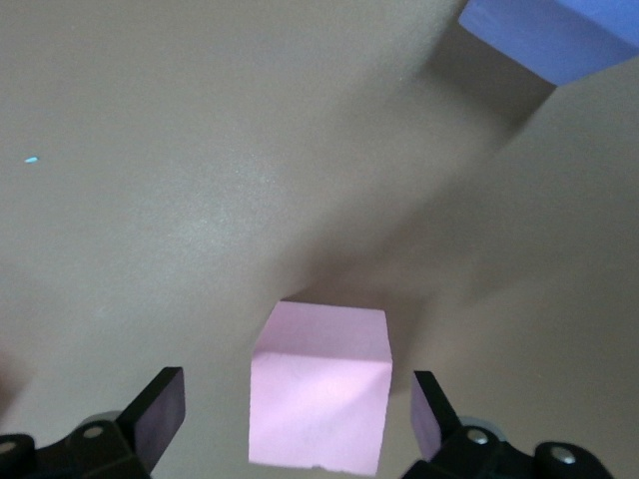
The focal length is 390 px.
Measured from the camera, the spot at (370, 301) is 0.225 m away.
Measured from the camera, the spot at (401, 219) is 0.213 m away.
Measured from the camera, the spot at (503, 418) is 0.235 m away.
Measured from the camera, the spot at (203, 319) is 0.235 m away.
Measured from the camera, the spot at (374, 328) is 0.200 m away.
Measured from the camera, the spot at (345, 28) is 0.194 m away.
